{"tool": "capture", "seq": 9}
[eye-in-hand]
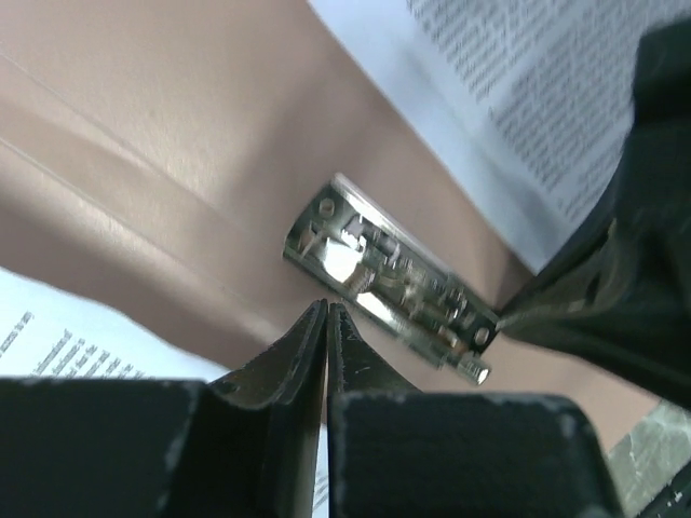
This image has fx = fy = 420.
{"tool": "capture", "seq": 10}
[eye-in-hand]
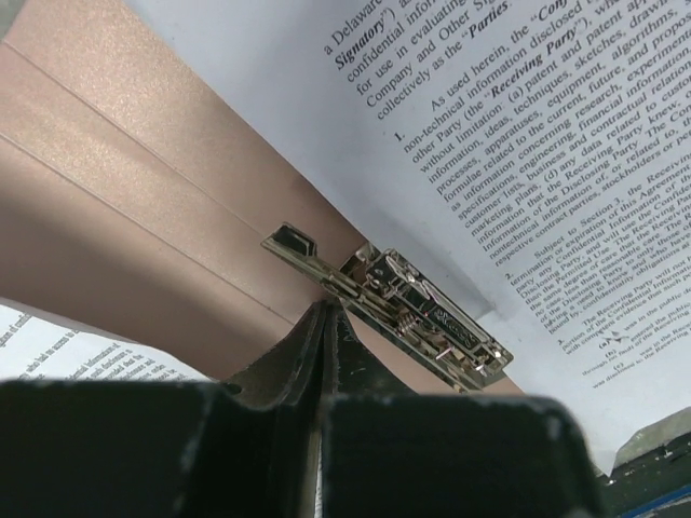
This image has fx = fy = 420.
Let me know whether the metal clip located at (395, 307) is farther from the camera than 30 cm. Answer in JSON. {"estimate": false}
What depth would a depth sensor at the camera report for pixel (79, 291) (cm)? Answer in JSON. {"estimate_cm": 13.7}
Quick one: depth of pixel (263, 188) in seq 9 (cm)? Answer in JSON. {"estimate_cm": 14.4}
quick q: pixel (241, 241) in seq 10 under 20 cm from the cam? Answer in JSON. {"estimate": true}
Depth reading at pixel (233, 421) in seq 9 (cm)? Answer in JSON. {"estimate_cm": 4.1}
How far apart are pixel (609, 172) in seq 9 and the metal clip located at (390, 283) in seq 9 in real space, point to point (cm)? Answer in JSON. {"estimate_cm": 10.1}
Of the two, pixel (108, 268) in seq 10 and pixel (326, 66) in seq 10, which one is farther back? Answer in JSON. {"estimate": "pixel (108, 268) in seq 10"}
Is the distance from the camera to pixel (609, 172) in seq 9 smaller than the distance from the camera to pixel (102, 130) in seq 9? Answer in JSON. {"estimate": false}
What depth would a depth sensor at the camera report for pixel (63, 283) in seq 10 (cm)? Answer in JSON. {"estimate_cm": 13.4}
